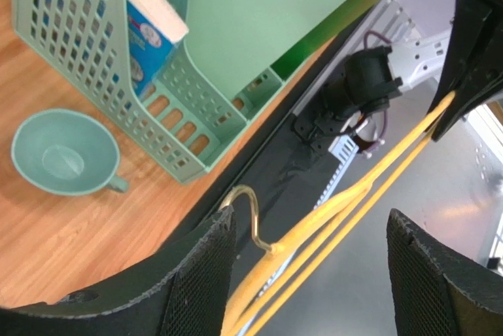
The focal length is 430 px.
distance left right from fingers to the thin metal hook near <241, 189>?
left: 9.7 cm
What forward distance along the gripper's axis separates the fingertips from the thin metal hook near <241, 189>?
approximately 25.7 cm
